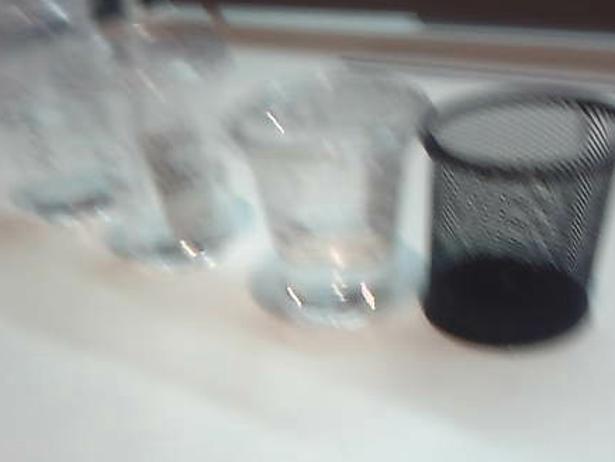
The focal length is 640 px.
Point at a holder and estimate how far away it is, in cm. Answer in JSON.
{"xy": [525, 216], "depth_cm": 26.8}
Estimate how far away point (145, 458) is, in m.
0.27
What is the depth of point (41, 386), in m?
0.32
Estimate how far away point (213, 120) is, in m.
0.36
